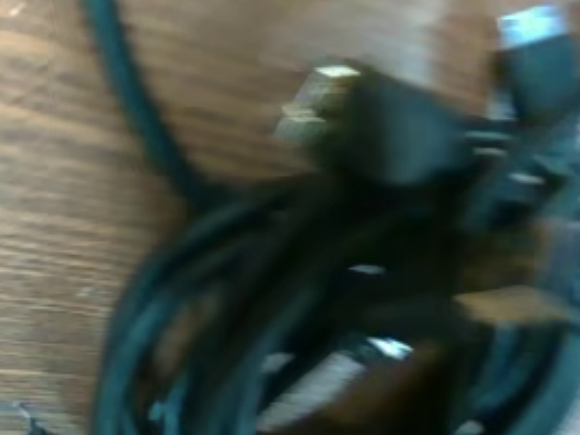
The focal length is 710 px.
Query: Which is the more distant of the spot at (515, 431) and the spot at (153, 316)?
Result: spot at (515, 431)
Query: Which is the more distant of the spot at (439, 392) and the spot at (305, 316)?
Result: spot at (439, 392)
Query: In this picture, how far from the camera is the spot at (96, 229) (centimetres)? Number only.
Result: 12.8
Query: Along the viewing direction, how far away is the spot at (279, 175) (centimetres)? Number only.
Result: 14.3
Query: So is the spot at (402, 192) further from the camera than 7 cm, would you say? (Y/N)
Result: Y
